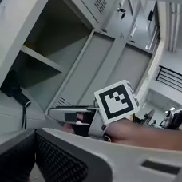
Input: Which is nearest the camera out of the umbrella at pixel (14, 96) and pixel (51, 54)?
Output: The umbrella at pixel (14, 96) is closest.
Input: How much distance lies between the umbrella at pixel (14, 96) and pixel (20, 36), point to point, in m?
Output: It's about 0.259 m.
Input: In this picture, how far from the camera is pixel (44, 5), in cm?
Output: I'd say 26.7 cm.
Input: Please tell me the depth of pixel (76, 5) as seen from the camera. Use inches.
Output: Pixel (76, 5) sits about 14.0 in away.
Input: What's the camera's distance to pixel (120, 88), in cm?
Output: About 24.6 cm from the camera.
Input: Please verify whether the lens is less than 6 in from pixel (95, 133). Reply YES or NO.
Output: NO
